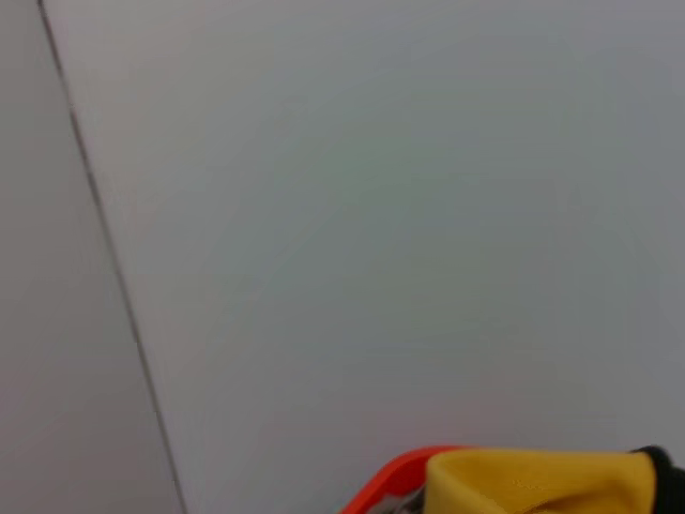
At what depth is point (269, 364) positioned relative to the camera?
15.36 inches

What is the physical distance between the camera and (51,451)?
0.400m

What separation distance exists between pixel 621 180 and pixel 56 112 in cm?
32.0

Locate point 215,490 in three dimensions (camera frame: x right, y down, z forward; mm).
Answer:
(-74, 143, 404)

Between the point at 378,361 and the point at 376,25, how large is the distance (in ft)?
0.631

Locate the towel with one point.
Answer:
[536,483]

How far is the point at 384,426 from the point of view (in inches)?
15.90

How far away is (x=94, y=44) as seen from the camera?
34.7 cm

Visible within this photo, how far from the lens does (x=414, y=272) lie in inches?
15.11

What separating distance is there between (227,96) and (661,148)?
0.248 meters

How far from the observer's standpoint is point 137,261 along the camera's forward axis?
373 mm

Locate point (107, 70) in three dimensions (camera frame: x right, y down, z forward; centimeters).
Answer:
(-12.1, -10.1, 35.0)

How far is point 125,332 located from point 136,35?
16.7 cm

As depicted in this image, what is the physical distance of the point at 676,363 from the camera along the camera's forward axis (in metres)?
0.408

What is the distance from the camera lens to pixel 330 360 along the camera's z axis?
1.286ft
